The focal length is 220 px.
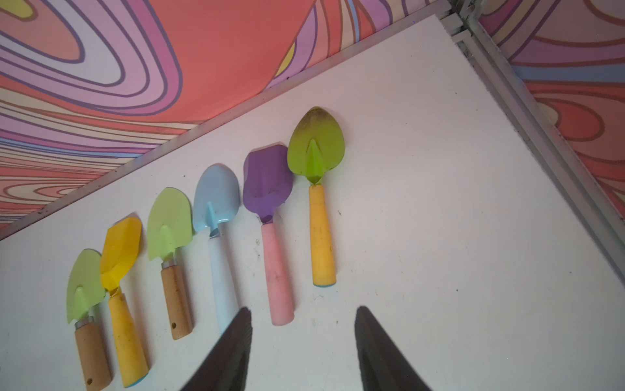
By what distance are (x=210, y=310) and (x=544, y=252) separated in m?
0.36

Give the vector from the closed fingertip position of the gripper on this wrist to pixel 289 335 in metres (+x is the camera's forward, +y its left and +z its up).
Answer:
(0.152, 0.014, -0.097)

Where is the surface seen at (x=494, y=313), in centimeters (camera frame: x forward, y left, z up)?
(20.6, -18.2, -10.4)

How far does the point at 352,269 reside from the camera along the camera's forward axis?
0.24m

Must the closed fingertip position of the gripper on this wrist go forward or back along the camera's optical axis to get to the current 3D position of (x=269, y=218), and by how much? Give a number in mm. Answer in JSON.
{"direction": "forward", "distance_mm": 160}

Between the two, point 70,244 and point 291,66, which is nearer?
point 291,66

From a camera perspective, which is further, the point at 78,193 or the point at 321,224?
the point at 78,193

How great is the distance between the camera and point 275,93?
1.104 ft

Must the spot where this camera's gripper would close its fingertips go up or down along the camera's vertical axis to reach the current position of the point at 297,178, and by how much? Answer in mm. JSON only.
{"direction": "up", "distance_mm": 71}

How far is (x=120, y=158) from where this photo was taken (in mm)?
381

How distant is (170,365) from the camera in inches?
10.86

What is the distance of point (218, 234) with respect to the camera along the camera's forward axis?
0.28 m

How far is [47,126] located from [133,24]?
19.6 cm

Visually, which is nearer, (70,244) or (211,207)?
(211,207)

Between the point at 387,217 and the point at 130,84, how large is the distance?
0.35 metres

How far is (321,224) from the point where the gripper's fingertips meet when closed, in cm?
14.5

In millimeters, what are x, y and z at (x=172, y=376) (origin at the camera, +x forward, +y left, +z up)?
(272, 161, -210)

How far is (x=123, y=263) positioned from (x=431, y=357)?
0.38 m

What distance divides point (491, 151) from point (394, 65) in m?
0.15

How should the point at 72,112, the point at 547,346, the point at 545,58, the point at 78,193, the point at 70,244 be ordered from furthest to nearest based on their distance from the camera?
the point at 78,193
the point at 70,244
the point at 72,112
the point at 545,58
the point at 547,346

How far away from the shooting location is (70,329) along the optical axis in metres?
0.33

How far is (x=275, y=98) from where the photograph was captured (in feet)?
1.04

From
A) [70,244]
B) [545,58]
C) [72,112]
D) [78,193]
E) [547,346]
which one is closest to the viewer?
[547,346]

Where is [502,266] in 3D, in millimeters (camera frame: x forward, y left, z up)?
(212, -195, -64)

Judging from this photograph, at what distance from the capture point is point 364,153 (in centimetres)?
26.9

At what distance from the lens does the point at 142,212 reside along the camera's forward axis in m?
0.34

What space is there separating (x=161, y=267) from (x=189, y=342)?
9.4 centimetres
